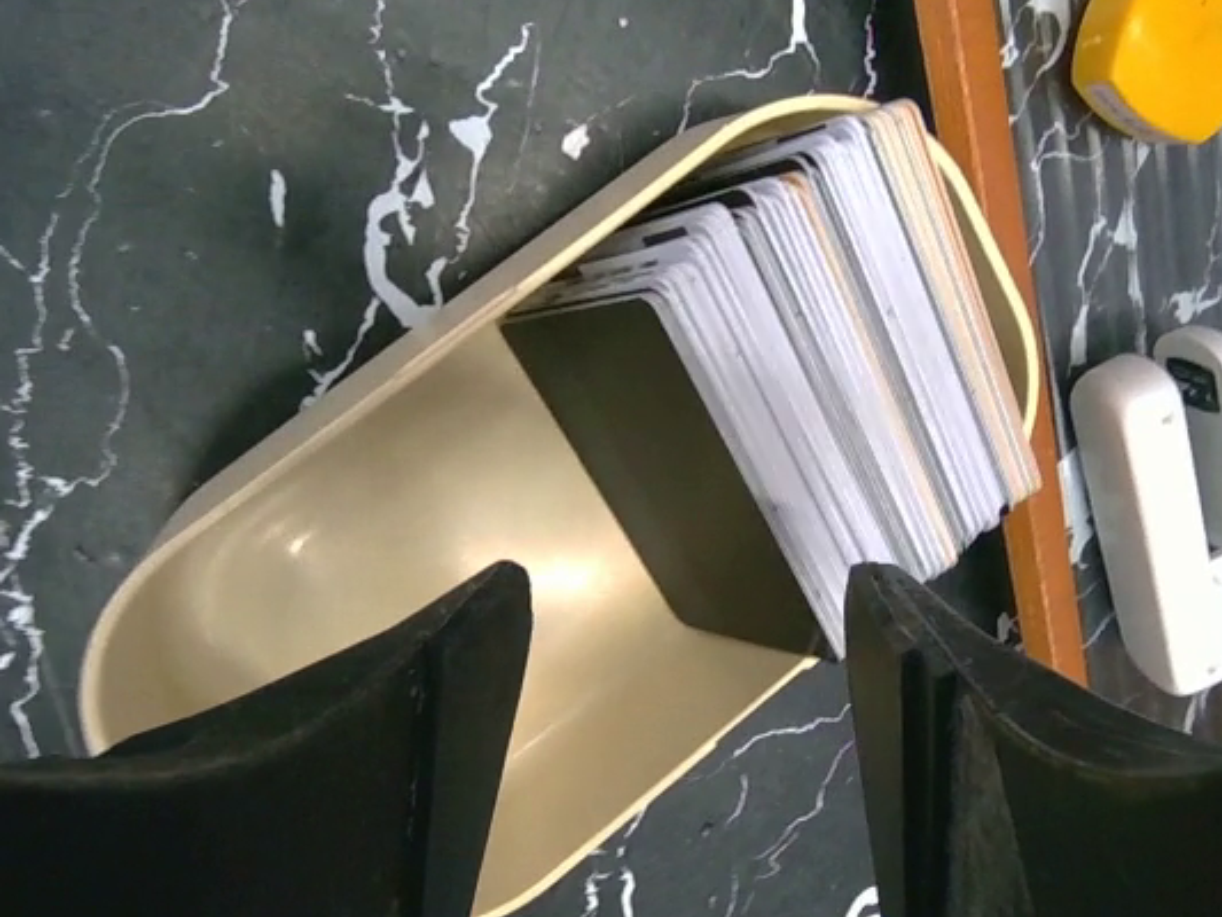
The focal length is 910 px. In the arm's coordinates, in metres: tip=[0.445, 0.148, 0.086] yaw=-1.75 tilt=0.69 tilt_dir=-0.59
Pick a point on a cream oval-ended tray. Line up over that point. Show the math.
Cream oval-ended tray: pixel (429, 471)
Where the gripper would land: (613, 488)
Offset right in the image ≈ -0.038 m
Offset up in the image ≈ 0.004 m
Image right, in the arm's axes = (cos(yaw), sin(yaw)) = (cos(-1.75), sin(-1.75)) = (-0.178, -0.984)
Image up, in the arm's axes = (-sin(yaw), cos(yaw)) = (0.984, -0.178)
Move = offset right * image right + offset up * image up = -0.038 * (-0.178, -0.984) + 0.004 * (0.984, -0.178) = (0.011, 0.037) m
Goal = tip + move = (0.445, 0.148) + (0.011, 0.037) = (0.456, 0.185) m
Distance to move = sqrt(0.011^2 + 0.037^2) = 0.039 m
Already lined up (within 0.02 m)? 0.039 >= 0.02, so no
